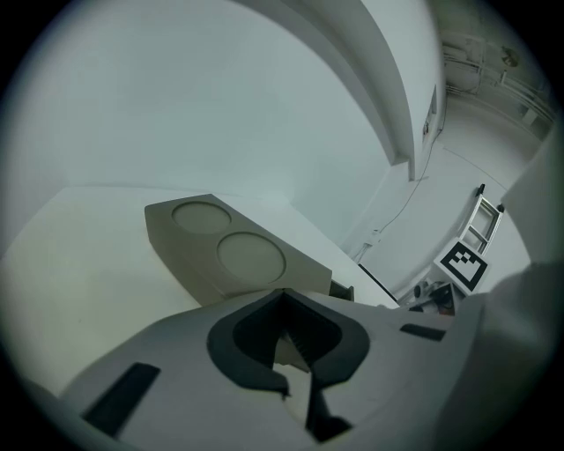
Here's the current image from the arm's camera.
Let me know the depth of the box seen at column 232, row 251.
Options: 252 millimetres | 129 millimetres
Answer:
129 millimetres
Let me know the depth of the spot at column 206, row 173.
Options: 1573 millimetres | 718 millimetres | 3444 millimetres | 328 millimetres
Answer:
328 millimetres
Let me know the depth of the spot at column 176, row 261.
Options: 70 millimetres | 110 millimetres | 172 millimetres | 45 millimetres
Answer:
110 millimetres
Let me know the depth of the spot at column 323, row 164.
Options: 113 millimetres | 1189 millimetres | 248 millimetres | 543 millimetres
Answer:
543 millimetres
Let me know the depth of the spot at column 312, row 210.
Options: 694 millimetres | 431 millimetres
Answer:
694 millimetres
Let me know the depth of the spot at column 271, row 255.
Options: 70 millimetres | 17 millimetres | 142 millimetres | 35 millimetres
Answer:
142 millimetres
